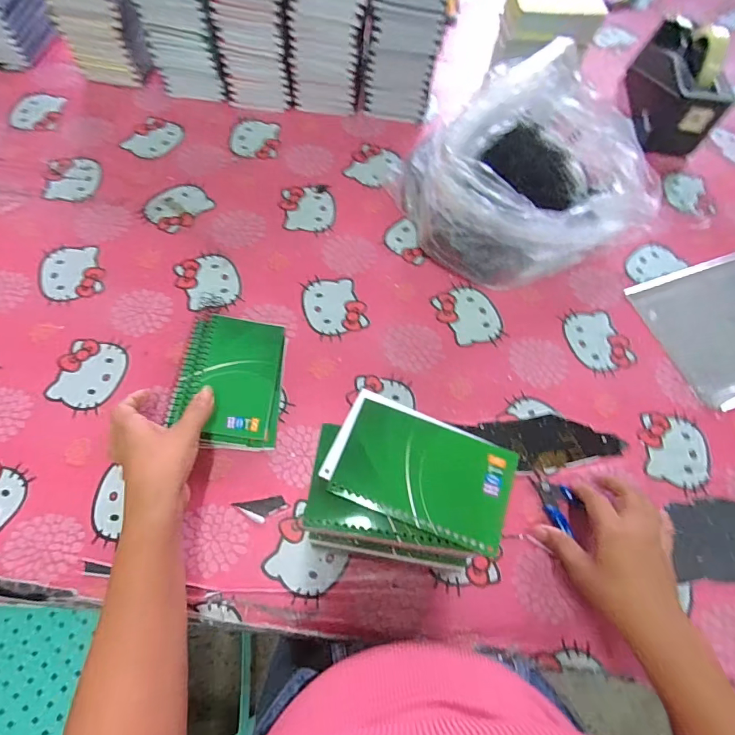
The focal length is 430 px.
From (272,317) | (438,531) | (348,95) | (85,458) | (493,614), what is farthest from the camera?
(348,95)

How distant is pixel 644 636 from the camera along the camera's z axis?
32.3 cm

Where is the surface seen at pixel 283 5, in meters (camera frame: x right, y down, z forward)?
(-0.106, -0.454, 0.545)

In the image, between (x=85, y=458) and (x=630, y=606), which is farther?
(x=85, y=458)

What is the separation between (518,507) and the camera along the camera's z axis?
17.00 inches

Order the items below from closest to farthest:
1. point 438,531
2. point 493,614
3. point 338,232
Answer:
point 438,531, point 493,614, point 338,232

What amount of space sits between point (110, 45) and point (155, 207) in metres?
0.26

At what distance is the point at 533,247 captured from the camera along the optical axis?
0.50m

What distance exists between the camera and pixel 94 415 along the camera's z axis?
0.46m

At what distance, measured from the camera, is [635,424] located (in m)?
0.48

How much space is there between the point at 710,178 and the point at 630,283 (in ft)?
0.92

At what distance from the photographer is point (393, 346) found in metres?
0.51

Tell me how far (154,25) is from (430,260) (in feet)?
1.57

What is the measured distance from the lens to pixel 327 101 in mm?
649

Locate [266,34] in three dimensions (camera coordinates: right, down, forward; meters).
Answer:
(-0.135, -0.442, 0.577)

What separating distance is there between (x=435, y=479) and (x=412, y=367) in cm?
18.4

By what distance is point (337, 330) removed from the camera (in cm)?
51.1

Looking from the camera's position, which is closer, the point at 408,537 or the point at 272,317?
the point at 408,537

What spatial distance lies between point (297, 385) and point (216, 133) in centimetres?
42.5

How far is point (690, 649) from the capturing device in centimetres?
31.0

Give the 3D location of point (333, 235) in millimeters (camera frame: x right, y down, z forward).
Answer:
(-45, -174, 571)

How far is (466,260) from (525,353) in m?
0.13

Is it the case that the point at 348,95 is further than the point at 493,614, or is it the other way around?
the point at 348,95
